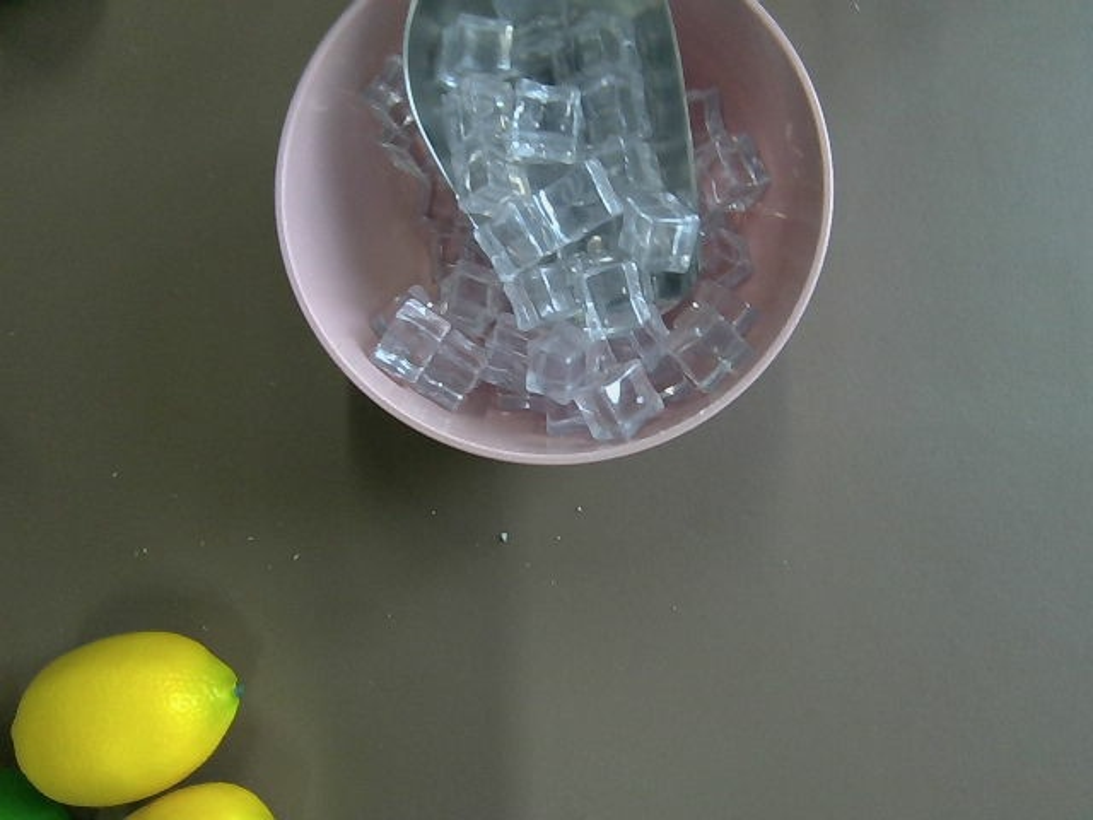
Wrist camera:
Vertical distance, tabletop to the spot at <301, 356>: 0 millimeters
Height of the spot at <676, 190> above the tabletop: 89 millimeters
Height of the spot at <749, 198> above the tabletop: 47 millimeters
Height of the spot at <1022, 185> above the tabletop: 0 millimeters
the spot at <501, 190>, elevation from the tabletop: 87 millimeters
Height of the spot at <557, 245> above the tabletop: 86 millimeters
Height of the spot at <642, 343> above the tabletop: 74 millimeters
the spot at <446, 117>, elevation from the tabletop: 84 millimeters
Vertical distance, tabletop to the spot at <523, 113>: 91 millimeters
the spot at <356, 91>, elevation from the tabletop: 71 millimeters
